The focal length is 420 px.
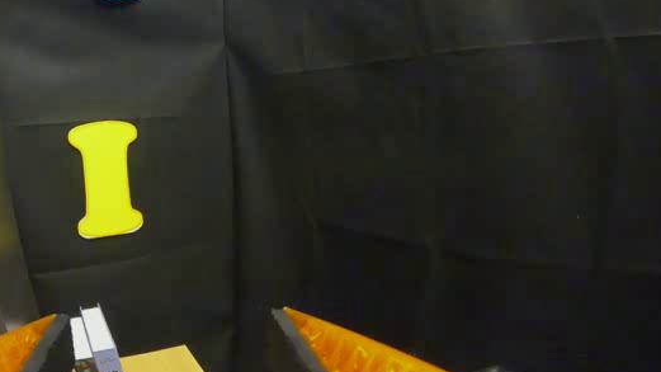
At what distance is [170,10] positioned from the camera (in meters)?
0.936

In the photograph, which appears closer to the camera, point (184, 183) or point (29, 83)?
point (29, 83)

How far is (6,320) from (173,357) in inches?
21.75

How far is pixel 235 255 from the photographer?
3.845 feet

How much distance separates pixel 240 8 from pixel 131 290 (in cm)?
92.9

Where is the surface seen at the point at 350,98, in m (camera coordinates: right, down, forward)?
(0.047, -0.194, 0.814)

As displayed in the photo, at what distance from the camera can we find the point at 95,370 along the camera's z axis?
47.6 centimetres

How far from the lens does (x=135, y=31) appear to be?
876 millimetres

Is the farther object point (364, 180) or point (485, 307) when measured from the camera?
point (364, 180)

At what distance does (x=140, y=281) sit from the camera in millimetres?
980

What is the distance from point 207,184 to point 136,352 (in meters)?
0.597

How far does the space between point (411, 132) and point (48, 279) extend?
2.940 ft

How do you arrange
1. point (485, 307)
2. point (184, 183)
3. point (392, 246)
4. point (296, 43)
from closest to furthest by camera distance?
1. point (485, 307)
2. point (392, 246)
3. point (296, 43)
4. point (184, 183)

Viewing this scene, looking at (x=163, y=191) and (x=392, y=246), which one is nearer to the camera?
(x=392, y=246)

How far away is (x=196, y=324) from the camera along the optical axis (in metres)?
1.124

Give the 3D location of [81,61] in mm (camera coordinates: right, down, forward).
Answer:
(-574, -336, 792)

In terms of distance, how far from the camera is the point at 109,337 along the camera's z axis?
0.520m

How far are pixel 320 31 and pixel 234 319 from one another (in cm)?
97.1

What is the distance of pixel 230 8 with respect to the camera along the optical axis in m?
1.043

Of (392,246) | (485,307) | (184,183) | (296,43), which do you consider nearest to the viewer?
(485,307)

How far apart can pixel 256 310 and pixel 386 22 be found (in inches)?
35.91

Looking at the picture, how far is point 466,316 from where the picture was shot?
686 millimetres

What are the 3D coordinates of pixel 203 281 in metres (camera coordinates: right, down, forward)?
(-0.346, 0.318, 1.115)
